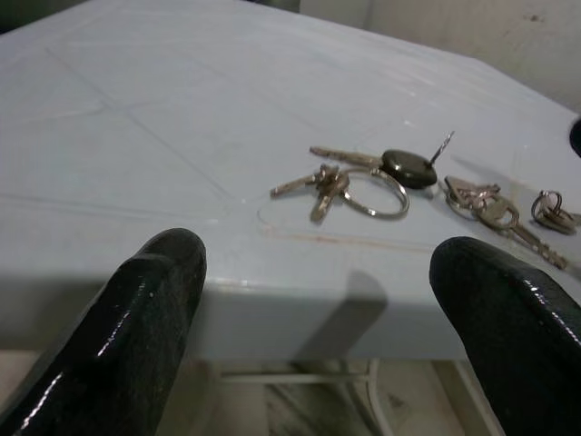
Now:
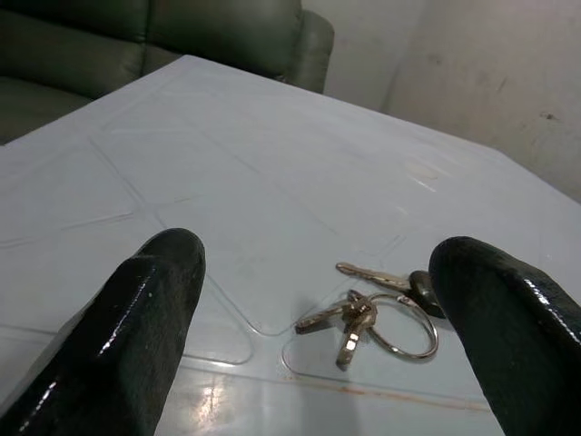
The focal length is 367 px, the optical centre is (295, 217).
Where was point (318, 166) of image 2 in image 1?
[291, 72]
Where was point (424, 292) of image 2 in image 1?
[397, 167]
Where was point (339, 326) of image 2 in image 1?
[314, 193]
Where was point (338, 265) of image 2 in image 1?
[311, 148]
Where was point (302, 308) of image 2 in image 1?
[277, 180]
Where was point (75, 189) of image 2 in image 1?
[39, 91]
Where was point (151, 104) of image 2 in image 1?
[110, 21]
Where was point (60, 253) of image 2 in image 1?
[31, 141]
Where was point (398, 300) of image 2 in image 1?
[371, 173]
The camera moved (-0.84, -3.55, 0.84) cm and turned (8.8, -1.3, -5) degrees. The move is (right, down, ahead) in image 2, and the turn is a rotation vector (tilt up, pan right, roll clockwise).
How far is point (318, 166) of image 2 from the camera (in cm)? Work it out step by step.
Match in image 1: (291, 72)
Lens distortion: small
Corrected for the turn = (291, 72) rotated by (-8.8, 1.3, 5) degrees = (309, 134)
Parallax in y = 134 - 166 = -32 px
Pixels from centre = 134 - 217 = -83 px
Depth = (focal length * move down - pixels from centre * move ahead) / parallax = (367 * (-3.55) - (-83) * 0.84) / (-32) = (-1302.85 - (-69.72)) / (-32) = -1233.13 / (-32) = 38.5 cm
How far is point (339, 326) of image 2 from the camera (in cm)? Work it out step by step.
Match in image 1: (314, 193)
Lens distortion: small
Corrected for the turn = (314, 193) rotated by (-8.8, 1.3, 5) degrees = (322, 252)
Parallax in y = 252 - 326 = -74 px
Pixels from centre = 252 - 217 = 35 px
Depth = (focal length * move down - pixels from centre * move ahead) / parallax = (367 * (-3.55) - 35 * 0.84) / (-74) = (-1302.85 - 29.4) / (-74) = -1332.25 / (-74) = 18.0 cm
